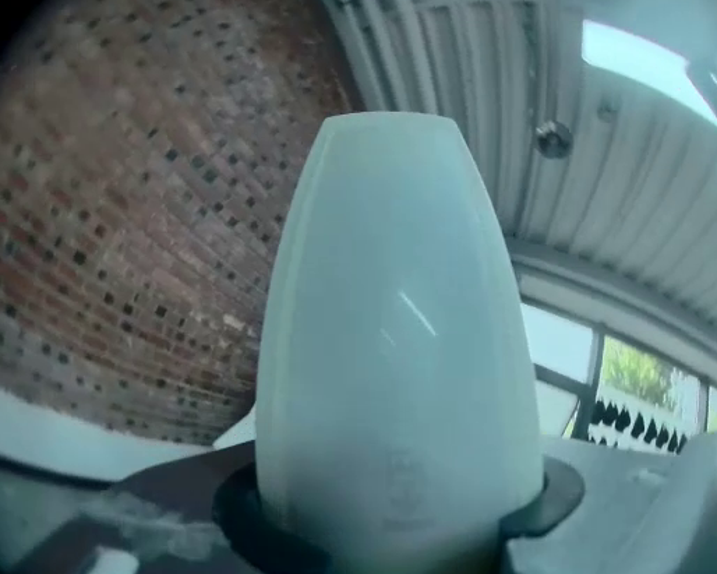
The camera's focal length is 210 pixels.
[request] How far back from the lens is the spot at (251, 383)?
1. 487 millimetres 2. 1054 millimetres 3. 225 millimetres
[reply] 2
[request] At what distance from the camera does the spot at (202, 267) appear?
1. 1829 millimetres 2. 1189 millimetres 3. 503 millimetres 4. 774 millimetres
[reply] 4
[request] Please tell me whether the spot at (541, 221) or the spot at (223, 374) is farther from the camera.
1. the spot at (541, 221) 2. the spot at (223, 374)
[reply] 1
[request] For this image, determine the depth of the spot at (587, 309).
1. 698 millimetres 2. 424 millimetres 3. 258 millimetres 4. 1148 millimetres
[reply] 4
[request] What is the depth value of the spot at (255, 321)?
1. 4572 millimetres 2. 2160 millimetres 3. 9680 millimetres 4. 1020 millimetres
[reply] 4
